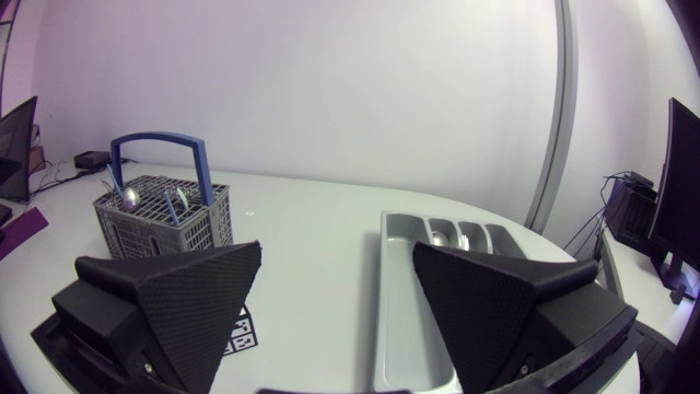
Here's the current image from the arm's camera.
Of the point at (445,297) and the point at (164,13), which is a longer way from the camera? Answer in a sentence. Answer: Between the point at (445,297) and the point at (164,13), the more distant from the lens is the point at (164,13).
Give the depth of the tray at (396,287) relative to the camera. In centimetres, please. Round it. Answer in a sentence. Answer: The image puts the tray at (396,287) at a depth of 36 cm.
Going by depth from the camera, is the basket at (164,222) the nearer one relative to the point at (444,219)? Answer: yes
